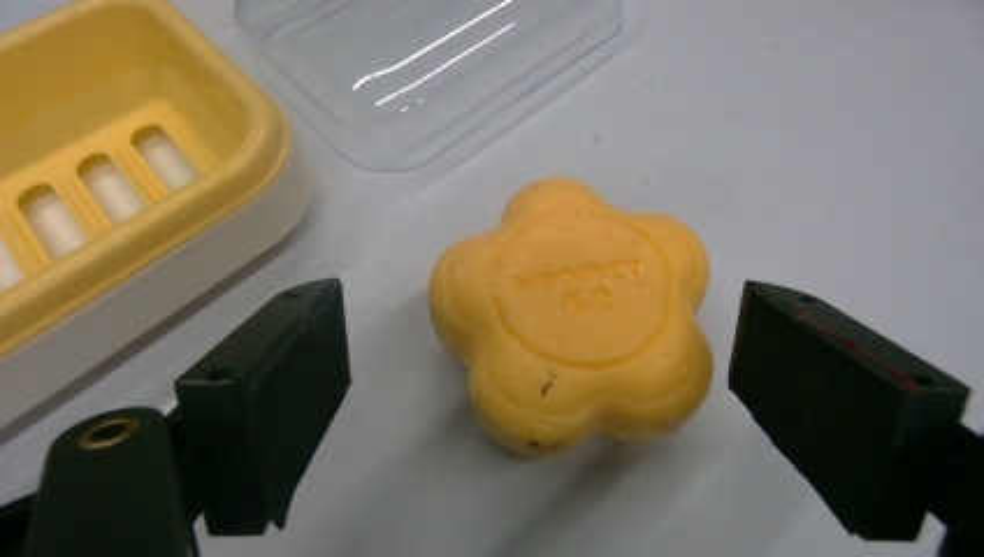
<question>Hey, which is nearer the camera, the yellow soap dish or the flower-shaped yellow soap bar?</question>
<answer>The flower-shaped yellow soap bar</answer>
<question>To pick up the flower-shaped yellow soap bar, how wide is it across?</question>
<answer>Around 0.060 meters</answer>
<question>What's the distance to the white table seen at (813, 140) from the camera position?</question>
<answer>Around 0.170 meters</answer>
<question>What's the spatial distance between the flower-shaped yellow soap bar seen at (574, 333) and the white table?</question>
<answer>Around 0.130 meters</answer>
